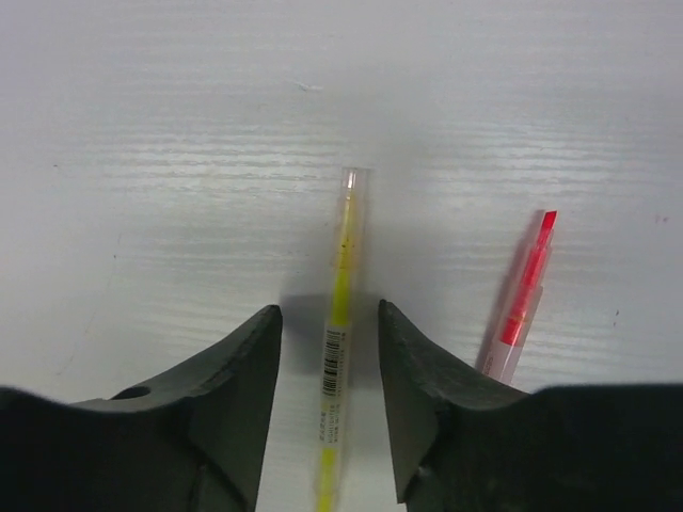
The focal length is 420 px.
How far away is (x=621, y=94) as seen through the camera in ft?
0.418

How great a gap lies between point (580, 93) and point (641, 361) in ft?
0.303

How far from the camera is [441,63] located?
130 mm

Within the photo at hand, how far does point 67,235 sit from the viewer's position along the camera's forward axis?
0.154 meters

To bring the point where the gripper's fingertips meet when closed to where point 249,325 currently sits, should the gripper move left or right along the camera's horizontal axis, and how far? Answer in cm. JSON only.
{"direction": "left", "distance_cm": 2.1}

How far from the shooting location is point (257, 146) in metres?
0.141

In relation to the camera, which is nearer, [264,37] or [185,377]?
[185,377]

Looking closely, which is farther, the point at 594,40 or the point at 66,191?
the point at 66,191

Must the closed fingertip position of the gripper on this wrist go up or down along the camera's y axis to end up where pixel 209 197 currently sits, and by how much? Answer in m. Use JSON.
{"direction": "up", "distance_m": 0.040}

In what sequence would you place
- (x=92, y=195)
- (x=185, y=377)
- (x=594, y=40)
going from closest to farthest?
(x=185, y=377) → (x=594, y=40) → (x=92, y=195)

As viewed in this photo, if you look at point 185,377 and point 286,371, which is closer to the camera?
point 185,377

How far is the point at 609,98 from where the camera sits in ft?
0.419

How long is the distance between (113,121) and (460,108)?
117 mm

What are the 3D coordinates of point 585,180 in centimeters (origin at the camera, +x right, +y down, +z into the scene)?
(7.7, -2.5, 13.3)

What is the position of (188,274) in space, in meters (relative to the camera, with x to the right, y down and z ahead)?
(-0.056, 0.006, 0.153)

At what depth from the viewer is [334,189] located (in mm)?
141

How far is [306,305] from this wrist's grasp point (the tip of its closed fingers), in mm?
8

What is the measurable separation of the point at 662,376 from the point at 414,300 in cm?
8.9

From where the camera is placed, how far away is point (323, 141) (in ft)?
0.455

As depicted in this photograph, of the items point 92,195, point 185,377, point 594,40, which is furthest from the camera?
point 92,195

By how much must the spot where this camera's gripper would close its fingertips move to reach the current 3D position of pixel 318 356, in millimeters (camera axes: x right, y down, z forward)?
(-4, 16, 5)

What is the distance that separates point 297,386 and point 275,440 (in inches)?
0.98

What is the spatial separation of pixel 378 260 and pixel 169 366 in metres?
0.090

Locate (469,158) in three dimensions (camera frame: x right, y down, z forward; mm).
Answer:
(40, -32, 135)

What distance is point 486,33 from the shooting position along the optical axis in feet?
0.418

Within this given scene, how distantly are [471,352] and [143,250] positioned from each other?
0.123 metres

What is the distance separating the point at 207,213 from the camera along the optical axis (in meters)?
0.147
